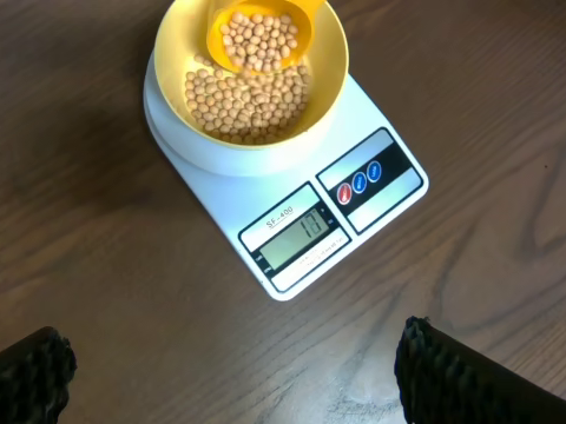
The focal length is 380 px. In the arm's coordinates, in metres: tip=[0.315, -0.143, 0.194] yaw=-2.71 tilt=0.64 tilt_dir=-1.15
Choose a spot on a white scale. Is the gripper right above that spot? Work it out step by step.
White scale: at (296, 216)
Where the gripper would land: (231, 304)
Offset right in the image: about 0.047 m
Offset up in the image: about 0.065 m
Image right, in the arm's axes = (cos(yaw), sin(yaw)) = (cos(-2.71), sin(-2.71)) = (-0.908, -0.418)
Image up, in the arm's axes = (-sin(yaw), cos(yaw)) = (0.418, -0.908)
Move = offset right * image right + offset up * image up = 0.047 * (-0.908, -0.418) + 0.065 * (0.418, -0.908) = (-0.016, -0.079) m
Goal = tip + move = (0.315, -0.143) + (-0.016, -0.079) = (0.299, -0.222) m
Distance to move = sqrt((-0.016)^2 + (-0.079)^2) = 0.081 m
Lined up (within 0.02 m)? 0.081 >= 0.02, so no
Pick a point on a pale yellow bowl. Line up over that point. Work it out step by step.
Pale yellow bowl: at (181, 37)
Where the gripper would land: (231, 304)
Offset right in the image: about -0.036 m
Offset up in the image: about 0.174 m
Image right, in the arm's axes = (cos(yaw), sin(yaw)) = (cos(-2.71), sin(-2.71)) = (-0.908, -0.418)
Image up, in the arm's axes = (-sin(yaw), cos(yaw)) = (0.418, -0.908)
Move = offset right * image right + offset up * image up = -0.036 * (-0.908, -0.418) + 0.174 * (0.418, -0.908) = (0.105, -0.143) m
Goal = tip + move = (0.315, -0.143) + (0.105, -0.143) = (0.420, -0.286) m
Distance to move = sqrt(0.105^2 + (-0.143)^2) = 0.177 m
Already lined up (within 0.02 m)? 0.177 >= 0.02, so no
